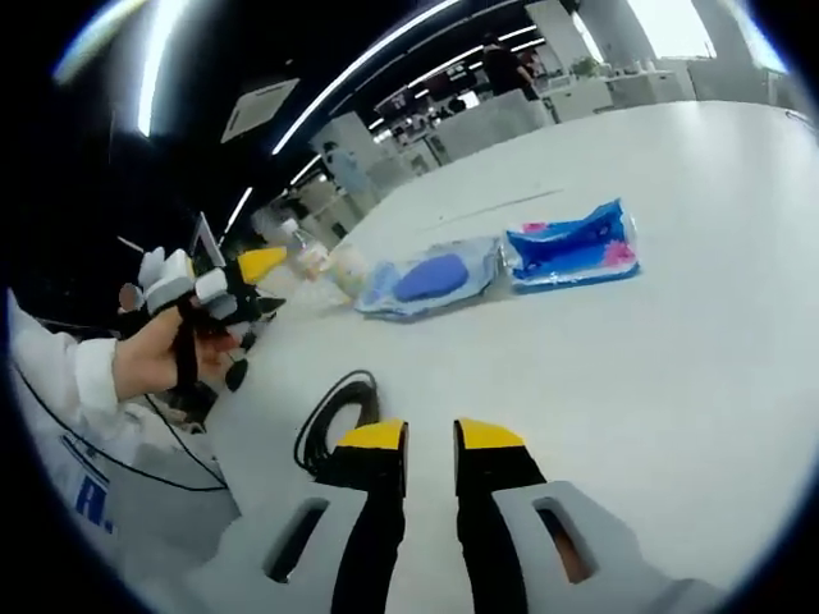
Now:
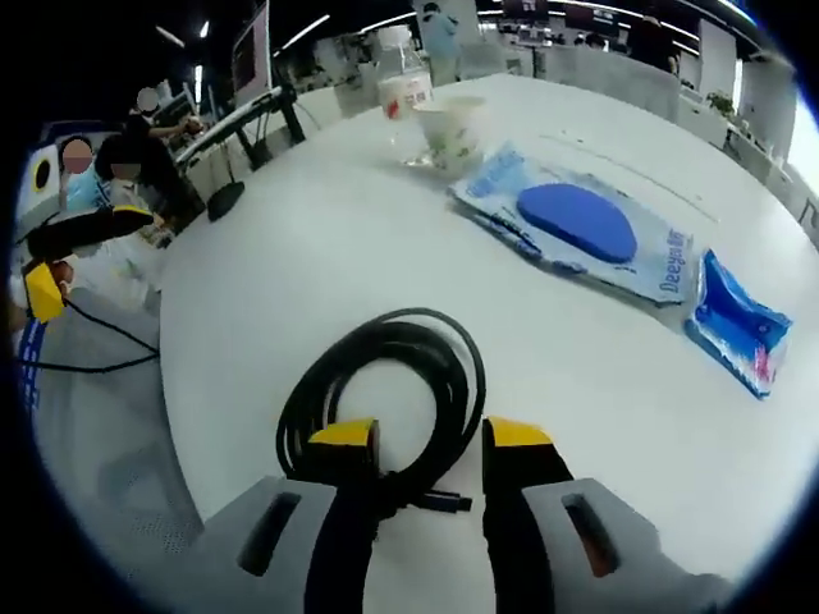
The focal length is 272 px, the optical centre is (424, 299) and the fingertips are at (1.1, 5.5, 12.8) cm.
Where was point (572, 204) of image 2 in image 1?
[423, 274]
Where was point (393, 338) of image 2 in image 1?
[344, 392]
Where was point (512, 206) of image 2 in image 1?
[392, 298]
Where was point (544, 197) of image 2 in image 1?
[406, 281]
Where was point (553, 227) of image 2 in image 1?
[412, 295]
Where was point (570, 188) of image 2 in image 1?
[423, 264]
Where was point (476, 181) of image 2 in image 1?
[367, 295]
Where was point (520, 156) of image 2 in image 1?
[390, 264]
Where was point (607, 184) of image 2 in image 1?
[445, 243]
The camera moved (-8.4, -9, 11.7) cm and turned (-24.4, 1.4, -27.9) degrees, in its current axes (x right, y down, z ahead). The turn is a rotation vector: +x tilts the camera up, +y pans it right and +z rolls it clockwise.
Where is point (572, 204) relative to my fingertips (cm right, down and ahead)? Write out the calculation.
Match in image 1: (423, 274)
Lens distortion: too large to triangulate
Depth by eye ≈ 19.5 cm
Right of the camera ≈ 12.6 cm
Down from the camera ≈ -8.1 cm
From the fingertips = (right, down, depth) − fingertips = (12.6, -8.1, 19.5) − (1.1, 5.5, 12.8) = (11.5, -13.6, 6.7) cm
Between the fingers? no
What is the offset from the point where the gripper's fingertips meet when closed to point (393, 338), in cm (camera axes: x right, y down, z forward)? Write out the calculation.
Match in image 1: (344, 392)
Lens distortion: small
Without the rotation = (344, 392) rotated by (24.4, -1.4, 27.9) degrees = (332, 229)
Shift in y = 229 − 338 = -109 px
Pixels from centre = 229 − 299 = -70 px
Depth = (focal length × move down − pixels from centre × move ahead) ÷ shift = (272 × (-9) − (-70) × 11.7) ÷ (-109) = (-2448 − (-819)) ÷ (-109) = -1629 ÷ (-109) = 14.9 cm
Right of the camera = (x − centre x) × depth ÷ focal length = (393 − 424) × 14.9 ÷ 272 = -1.7 cm
Down from the camera = (y − centre y) × depth ÷ focal length = (338 − 299) × 14.9 ÷ 272 = 2.1 cm
From the fingertips = (right, down, depth) − fingertips = (-1.7, 2.1, 14.9) − (1.1, 5.5, 12.8) = (-2.8, -3.4, 2.1) cm
Between the fingers? no
